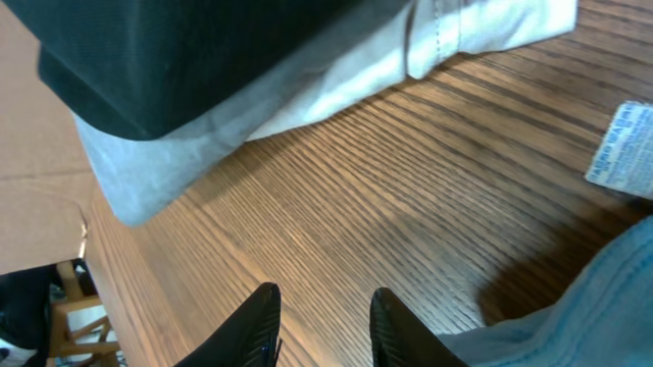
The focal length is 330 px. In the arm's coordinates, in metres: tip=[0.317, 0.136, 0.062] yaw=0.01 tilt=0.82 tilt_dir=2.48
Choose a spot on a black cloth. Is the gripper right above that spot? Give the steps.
Black cloth: at (146, 60)
Going straight down, the gripper lands at: (423, 262)
Offset right in the picture ≈ -0.045 m
Offset up in the picture ≈ 0.071 m
Picture right, in the arm's axes = (cos(yaw), sin(yaw)) = (cos(0.01), sin(0.01)) = (1.000, 0.010)
Picture up, in the arm's axes = (-sin(yaw), cos(yaw)) = (-0.010, 1.000)
Move = offset right × picture right + offset up × picture up = -0.045 × (1.000, 0.010) + 0.071 × (-0.010, 1.000) = (-0.046, 0.071) m
Goal = tip + move = (0.317, 0.136) + (-0.046, 0.071) = (0.271, 0.207) m
Distance to move = √((-0.046)² + 0.071²) = 0.085 m
Lined up (within 0.02 m)? 0.085 ≥ 0.02, so no
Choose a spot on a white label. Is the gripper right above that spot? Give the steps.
White label: at (619, 171)
Going straight down, the gripper lands at: (423, 262)
Offset right in the picture ≈ 0.066 m
Offset up in the picture ≈ 0.038 m
Picture right, in the arm's axes = (cos(yaw), sin(yaw)) = (cos(0.01), sin(0.01)) = (1.000, 0.010)
Picture up, in the arm's axes = (-sin(yaw), cos(yaw)) = (-0.010, 1.000)
Move = offset right × picture right + offset up × picture up = 0.066 × (1.000, 0.010) + 0.038 × (-0.010, 1.000) = (0.066, 0.039) m
Goal = tip + move = (0.317, 0.136) + (0.066, 0.039) = (0.383, 0.175) m
Distance to move = √(0.066² + 0.039²) = 0.077 m
Lined up (within 0.02 m)? 0.077 ≥ 0.02, so no
